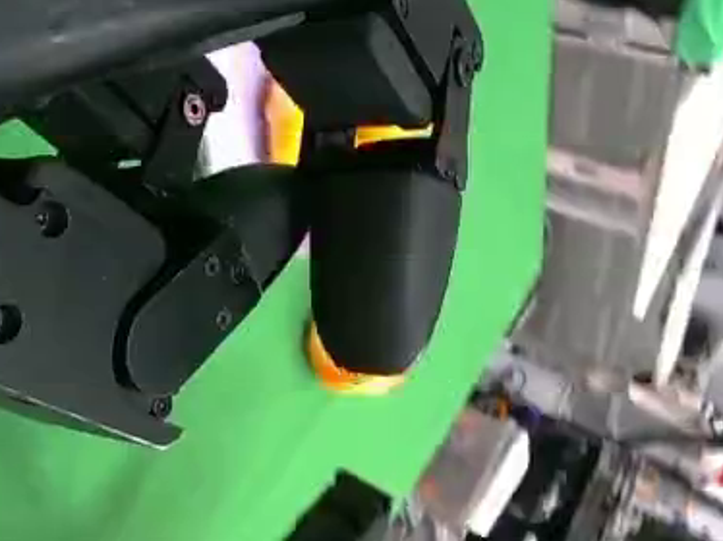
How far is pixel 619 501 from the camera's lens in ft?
8.32

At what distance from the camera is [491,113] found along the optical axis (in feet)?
2.05

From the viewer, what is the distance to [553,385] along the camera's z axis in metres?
2.56

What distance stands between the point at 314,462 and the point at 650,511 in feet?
7.80

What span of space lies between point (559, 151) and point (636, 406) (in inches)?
52.69

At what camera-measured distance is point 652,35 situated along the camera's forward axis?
110.0 centimetres

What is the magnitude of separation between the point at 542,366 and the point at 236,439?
2255mm

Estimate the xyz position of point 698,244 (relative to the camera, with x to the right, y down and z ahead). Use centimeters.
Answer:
(107.4, -8.5, 241.5)

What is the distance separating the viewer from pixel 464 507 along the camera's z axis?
78.54 inches

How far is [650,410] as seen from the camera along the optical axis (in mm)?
2473

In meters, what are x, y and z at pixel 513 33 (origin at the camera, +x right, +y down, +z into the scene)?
(0.123, -0.193, 0.603)

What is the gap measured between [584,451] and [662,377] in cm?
35.9

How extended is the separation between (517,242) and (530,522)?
1.88 meters

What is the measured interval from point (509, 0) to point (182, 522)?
17.07 inches

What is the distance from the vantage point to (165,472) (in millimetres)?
404

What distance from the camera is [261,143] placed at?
14.38 inches

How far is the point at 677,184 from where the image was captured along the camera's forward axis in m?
1.40

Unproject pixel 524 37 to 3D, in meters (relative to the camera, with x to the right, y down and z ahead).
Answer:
(0.138, -0.198, 0.628)
